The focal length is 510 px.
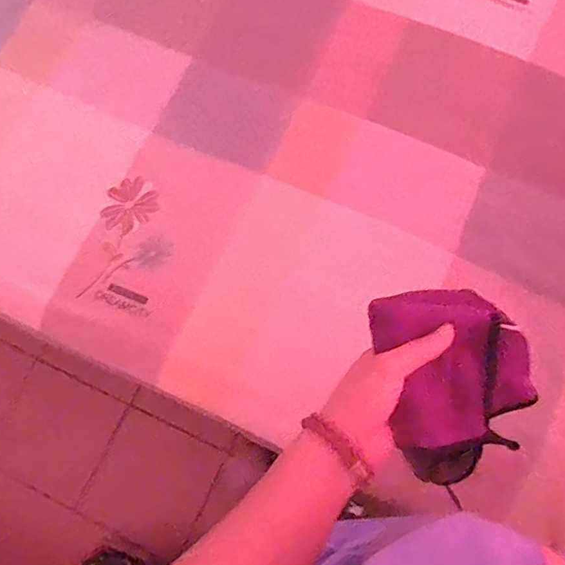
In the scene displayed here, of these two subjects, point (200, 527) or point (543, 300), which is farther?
point (200, 527)

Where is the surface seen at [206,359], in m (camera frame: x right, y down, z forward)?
(-0.127, 0.128, 0.846)

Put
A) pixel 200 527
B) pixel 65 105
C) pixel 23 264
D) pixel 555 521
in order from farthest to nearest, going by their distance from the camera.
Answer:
pixel 200 527 > pixel 65 105 > pixel 23 264 > pixel 555 521

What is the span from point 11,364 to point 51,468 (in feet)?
1.19

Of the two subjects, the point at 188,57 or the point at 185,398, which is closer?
the point at 185,398

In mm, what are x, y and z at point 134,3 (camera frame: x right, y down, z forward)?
(-300, -566, 1034)

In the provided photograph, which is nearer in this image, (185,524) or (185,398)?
(185,398)

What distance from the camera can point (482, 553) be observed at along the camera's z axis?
10.31 inches

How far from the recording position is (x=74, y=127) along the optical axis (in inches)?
38.66

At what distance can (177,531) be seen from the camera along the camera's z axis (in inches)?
50.41

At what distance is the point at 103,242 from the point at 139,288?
0.376 feet

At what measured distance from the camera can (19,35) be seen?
1.05 meters

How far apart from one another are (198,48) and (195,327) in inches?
21.81

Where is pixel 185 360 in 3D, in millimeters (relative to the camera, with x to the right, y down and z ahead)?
(-161, 130, 846)

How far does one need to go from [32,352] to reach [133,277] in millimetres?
709

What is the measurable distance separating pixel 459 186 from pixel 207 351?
0.54 metres

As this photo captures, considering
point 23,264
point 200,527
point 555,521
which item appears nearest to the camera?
point 555,521

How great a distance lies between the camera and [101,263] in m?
0.90

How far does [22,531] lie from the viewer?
130.7 cm

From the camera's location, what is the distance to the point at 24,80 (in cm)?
101.8

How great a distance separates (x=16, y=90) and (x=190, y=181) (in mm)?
428

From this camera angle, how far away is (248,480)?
4.238 feet

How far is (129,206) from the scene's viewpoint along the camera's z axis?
92.4cm
